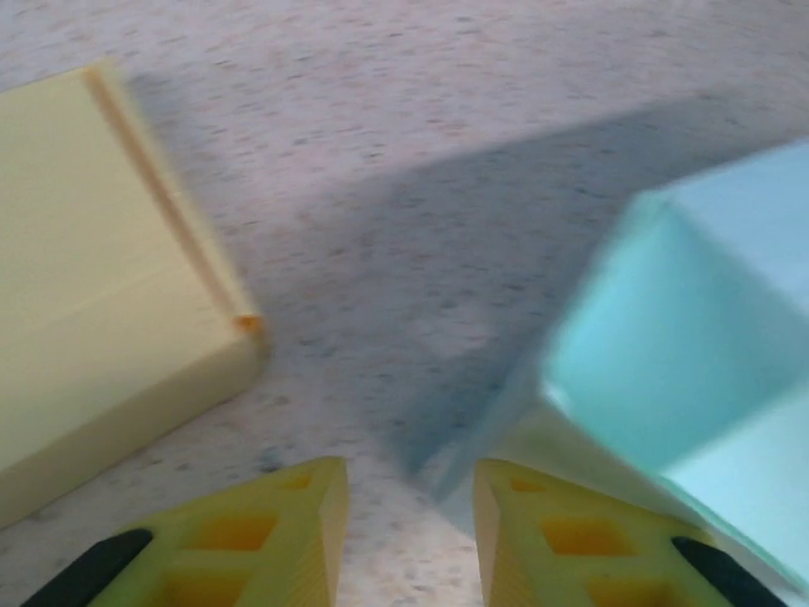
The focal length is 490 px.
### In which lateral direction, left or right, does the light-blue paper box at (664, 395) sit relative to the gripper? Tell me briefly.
Going by the photo, right.

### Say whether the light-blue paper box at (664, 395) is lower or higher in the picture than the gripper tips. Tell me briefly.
The light-blue paper box at (664, 395) is higher in the picture.

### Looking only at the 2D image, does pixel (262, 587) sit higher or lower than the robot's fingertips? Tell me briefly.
In the 2D image, pixel (262, 587) appears lower than the robot's fingertips.

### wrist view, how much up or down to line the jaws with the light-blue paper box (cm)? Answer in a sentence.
Moving 2.4 centimeters up aligns it.

